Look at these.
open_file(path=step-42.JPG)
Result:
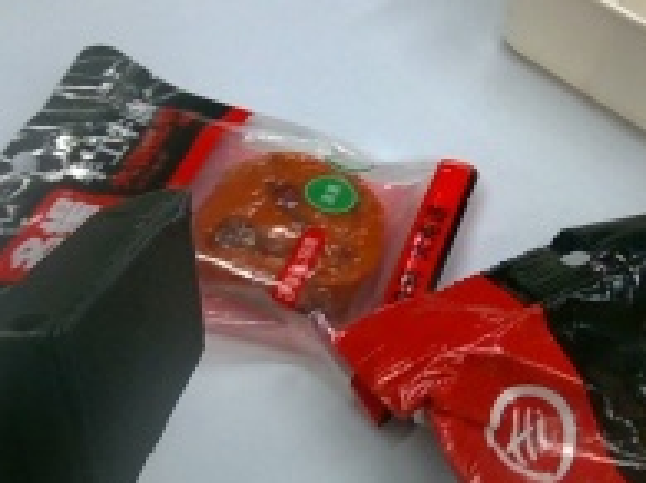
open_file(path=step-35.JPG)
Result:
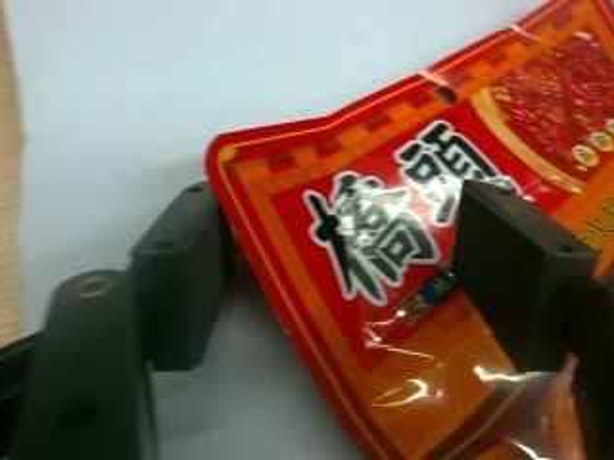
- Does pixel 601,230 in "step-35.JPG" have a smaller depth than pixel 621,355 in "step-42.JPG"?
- Yes.
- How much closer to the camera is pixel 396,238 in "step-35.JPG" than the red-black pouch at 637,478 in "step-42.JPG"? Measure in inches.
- 2.7 inches.
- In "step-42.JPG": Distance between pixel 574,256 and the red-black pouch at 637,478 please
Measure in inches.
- 2.7 inches.
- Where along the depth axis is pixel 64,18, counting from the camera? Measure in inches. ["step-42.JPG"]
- 13.2 inches.
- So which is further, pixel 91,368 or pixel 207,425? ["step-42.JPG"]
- Pixel 207,425.
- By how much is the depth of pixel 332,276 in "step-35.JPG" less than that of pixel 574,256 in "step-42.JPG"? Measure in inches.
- 4.5 inches.
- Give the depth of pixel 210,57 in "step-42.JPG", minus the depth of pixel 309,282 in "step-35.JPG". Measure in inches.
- 8.7 inches.
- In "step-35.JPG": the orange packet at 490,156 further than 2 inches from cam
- Yes.
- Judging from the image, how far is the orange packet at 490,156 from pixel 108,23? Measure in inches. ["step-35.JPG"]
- 5.0 inches.
